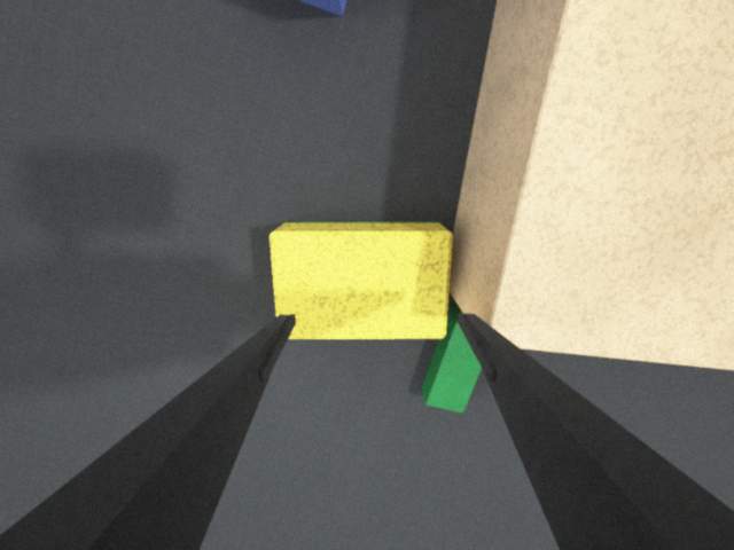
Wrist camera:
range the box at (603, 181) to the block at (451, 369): 0.134 m
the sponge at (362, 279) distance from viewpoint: 0.184 m
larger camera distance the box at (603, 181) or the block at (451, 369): The block
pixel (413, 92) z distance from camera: 0.191 m
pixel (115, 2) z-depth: 0.178 m
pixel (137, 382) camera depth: 0.243 m
